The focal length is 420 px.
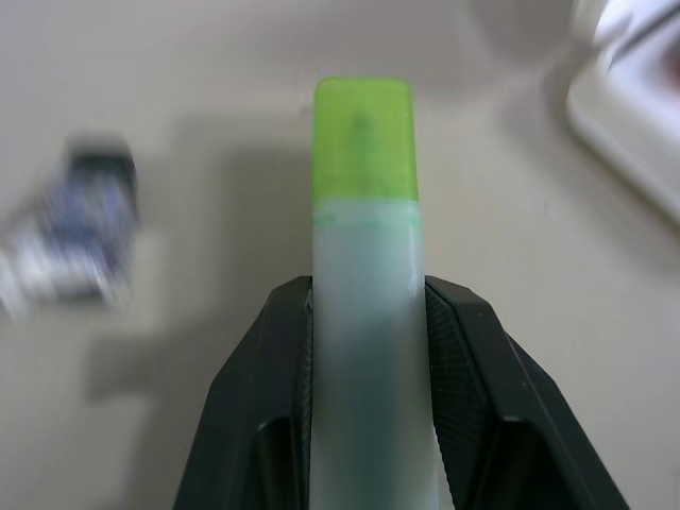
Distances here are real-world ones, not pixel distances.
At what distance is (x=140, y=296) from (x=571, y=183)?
13.5 centimetres

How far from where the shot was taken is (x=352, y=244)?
8.9cm

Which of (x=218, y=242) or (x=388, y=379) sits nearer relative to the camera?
(x=388, y=379)

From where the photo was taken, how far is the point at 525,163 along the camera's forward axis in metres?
0.137

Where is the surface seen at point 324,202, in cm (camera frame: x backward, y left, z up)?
(-9.4, 0.3, 1.2)

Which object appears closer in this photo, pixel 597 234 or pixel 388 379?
pixel 388 379

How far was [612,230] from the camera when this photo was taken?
0.131 metres

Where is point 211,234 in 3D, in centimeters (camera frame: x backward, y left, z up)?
(-11.4, 3.5, 0.6)

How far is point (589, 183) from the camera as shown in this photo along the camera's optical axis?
0.136 meters

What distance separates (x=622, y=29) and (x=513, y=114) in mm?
39

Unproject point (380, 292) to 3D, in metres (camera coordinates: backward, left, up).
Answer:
(-0.086, -0.008, -0.007)

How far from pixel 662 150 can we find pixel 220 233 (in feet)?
0.430

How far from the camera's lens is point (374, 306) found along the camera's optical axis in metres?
0.085

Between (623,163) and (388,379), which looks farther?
(623,163)

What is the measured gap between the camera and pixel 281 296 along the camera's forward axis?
0.083 m

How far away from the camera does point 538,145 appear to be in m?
0.140

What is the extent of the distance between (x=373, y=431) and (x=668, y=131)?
0.401 ft

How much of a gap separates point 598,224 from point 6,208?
0.173m

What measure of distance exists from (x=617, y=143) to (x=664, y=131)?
12 mm

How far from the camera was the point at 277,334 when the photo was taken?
0.070m

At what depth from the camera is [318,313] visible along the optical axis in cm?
8.7
